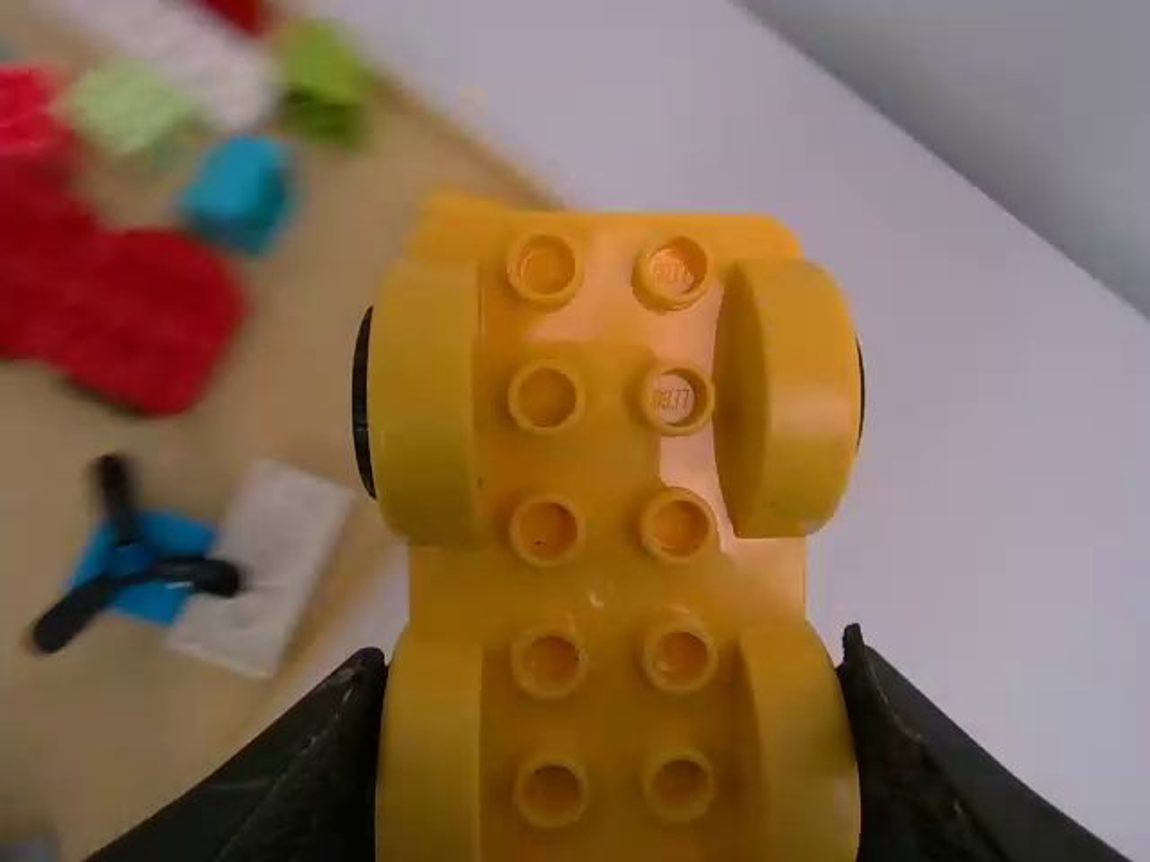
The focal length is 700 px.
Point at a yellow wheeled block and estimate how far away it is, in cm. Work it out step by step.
Location: (617, 399)
Opposite edges: (396, 529), (814, 529)
Span in the image = 814 - 396 = 418 px
Physical span ≈ 5.0 cm
Depth = focal length · physical span / span in the image = 700 · 5.0 / 418 = 8.4 cm
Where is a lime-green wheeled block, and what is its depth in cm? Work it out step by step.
Location: (326, 76)
Opposite edges: (284, 85), (369, 80)
Span in the image = √((369 - 284)² + (85 - 80)²) = 85 px
Physical span ≈ 3.0 cm
Depth = focal length · physical span / span in the image = 700 · 3.0 / 85 = 24.7 cm
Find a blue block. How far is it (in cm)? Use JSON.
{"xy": [238, 202], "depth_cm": 23.7}
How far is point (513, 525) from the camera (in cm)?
8.3
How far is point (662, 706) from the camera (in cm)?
8.6
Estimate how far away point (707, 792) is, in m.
0.08
